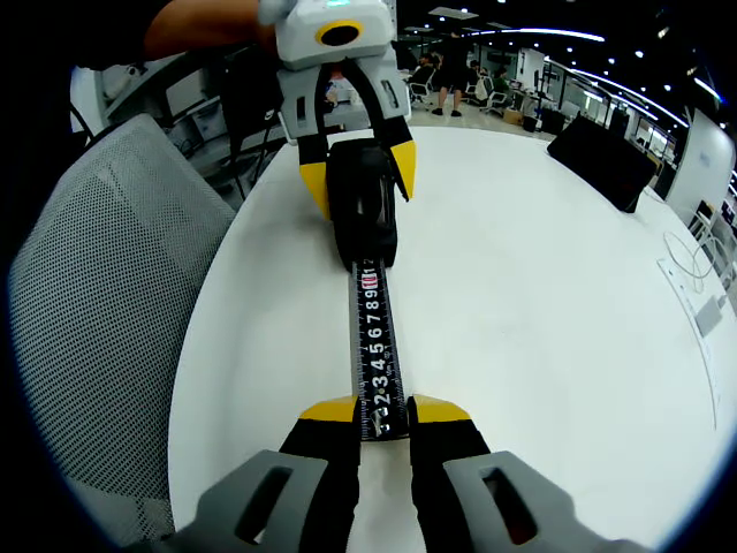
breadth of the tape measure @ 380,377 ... 0.022 m.
